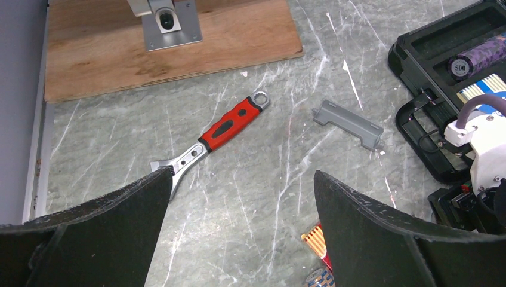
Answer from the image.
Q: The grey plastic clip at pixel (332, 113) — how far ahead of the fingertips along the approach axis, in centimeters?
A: around 22.1 cm
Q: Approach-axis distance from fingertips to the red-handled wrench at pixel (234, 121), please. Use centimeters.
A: around 20.1 cm
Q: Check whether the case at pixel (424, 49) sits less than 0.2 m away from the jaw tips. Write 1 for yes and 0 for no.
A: 0
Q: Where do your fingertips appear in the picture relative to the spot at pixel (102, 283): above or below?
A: above
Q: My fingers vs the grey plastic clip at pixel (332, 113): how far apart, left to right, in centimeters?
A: right 13.3 cm
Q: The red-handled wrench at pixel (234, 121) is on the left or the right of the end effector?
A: left
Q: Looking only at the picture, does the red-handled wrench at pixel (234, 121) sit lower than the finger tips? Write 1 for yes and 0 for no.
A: 0
